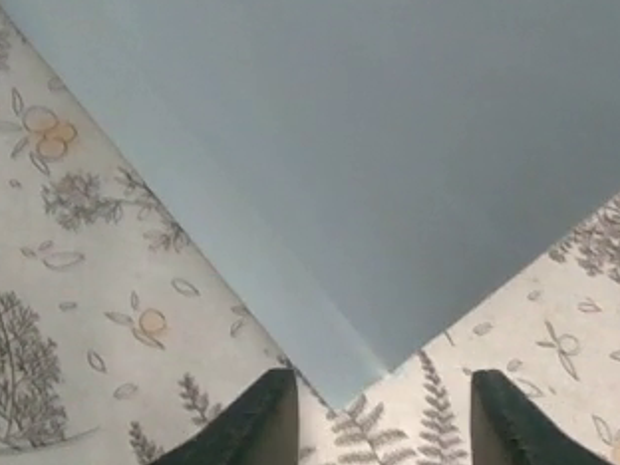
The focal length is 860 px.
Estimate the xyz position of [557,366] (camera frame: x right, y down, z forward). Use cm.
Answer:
(8.1, 4.4, 26.9)

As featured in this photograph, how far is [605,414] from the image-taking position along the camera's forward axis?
26.7cm

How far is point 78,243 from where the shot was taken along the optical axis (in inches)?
10.39

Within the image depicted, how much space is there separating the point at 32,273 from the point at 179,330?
4.6 cm

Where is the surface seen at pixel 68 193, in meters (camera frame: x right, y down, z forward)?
(-0.072, -0.011, 0.268)

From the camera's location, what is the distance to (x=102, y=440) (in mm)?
248

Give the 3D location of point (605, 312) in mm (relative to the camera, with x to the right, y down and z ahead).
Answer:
(99, 27, 277)

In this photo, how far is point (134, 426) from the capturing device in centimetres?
25.0

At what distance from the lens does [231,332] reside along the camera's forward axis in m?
0.262

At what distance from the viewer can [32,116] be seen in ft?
0.899

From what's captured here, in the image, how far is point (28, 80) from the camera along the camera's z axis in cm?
27.7

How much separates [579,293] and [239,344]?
11.3 centimetres

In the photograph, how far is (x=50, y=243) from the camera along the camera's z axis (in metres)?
0.263

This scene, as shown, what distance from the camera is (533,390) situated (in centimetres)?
26.6
